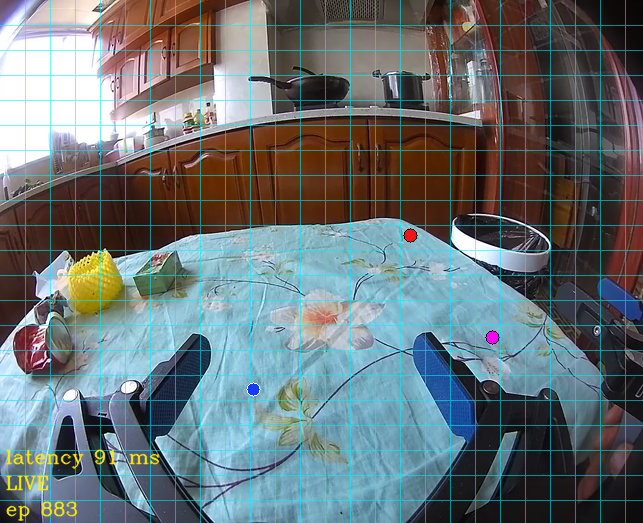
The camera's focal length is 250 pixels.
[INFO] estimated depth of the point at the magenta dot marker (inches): 7.1
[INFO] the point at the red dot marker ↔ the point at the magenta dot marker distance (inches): 10.4
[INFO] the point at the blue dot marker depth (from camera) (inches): 6.5
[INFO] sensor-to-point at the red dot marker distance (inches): 16.3
